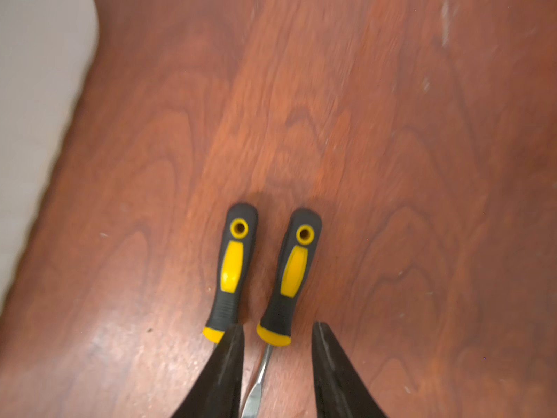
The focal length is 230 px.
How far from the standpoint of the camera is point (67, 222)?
0.396ft

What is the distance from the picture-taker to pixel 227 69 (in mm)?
126

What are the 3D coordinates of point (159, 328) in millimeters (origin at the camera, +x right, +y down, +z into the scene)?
(-59, 56, 119)

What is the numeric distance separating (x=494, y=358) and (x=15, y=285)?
0.811 feet

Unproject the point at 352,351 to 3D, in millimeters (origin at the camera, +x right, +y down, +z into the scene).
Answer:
(38, 68, 120)

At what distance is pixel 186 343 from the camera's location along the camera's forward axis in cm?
11.9

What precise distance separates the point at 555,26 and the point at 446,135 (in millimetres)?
91

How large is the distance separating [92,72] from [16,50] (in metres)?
0.038

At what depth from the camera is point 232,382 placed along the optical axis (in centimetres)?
7.7

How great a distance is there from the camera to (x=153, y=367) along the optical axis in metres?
0.118

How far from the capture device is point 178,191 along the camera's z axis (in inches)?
4.83

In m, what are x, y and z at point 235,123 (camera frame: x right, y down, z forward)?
(-0.023, -0.042, 0.125)

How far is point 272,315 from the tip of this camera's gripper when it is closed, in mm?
15

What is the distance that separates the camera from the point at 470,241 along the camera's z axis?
0.125 meters

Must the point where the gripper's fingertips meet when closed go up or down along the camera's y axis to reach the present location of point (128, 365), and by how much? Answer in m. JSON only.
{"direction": "down", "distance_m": 0.022}

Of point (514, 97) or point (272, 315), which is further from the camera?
point (514, 97)

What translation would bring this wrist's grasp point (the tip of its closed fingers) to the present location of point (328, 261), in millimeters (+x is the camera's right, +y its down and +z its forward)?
(24, -24, 27)

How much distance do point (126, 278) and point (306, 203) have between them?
9.8 cm

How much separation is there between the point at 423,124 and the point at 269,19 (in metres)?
0.100

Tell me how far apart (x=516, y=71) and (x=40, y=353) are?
0.947ft

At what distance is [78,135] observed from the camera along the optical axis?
0.123m

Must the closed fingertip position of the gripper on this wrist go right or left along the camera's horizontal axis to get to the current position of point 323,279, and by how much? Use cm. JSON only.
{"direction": "right", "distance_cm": 2.1}

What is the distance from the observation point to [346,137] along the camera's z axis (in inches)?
4.96
